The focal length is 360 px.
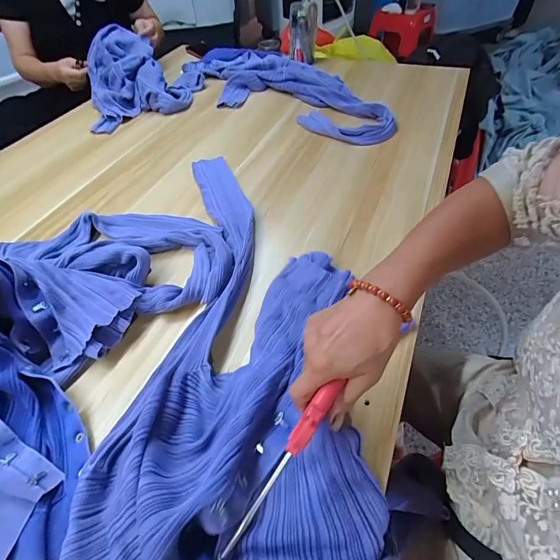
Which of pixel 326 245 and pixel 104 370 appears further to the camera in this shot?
pixel 326 245

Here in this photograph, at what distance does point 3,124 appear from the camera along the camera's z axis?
1090mm

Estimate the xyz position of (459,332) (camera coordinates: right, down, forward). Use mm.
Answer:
(630, 185, 1268)

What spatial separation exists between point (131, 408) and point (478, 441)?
413 millimetres

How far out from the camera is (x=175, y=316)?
518 mm

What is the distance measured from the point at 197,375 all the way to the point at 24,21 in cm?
122.5

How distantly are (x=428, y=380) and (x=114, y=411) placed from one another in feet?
1.509

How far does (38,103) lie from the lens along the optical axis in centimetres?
111.4

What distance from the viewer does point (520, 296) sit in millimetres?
1344

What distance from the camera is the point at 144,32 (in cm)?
103.2

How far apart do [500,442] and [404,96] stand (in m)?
0.940

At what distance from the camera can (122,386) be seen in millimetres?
458

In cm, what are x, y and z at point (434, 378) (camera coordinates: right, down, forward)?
(24.5, 15.7, 57.5)

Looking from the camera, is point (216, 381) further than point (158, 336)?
No

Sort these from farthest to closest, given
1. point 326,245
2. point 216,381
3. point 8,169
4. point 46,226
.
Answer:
1. point 8,169
2. point 46,226
3. point 326,245
4. point 216,381

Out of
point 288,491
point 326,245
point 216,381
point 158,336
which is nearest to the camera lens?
point 288,491

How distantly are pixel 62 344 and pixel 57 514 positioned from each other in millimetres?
195

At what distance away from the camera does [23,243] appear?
1.945 ft

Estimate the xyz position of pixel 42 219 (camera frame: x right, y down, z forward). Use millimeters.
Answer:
(-466, -118, 704)

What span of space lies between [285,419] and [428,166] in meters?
0.640

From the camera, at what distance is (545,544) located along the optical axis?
0.878ft

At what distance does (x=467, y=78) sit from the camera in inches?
42.82

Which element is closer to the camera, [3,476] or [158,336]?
[3,476]
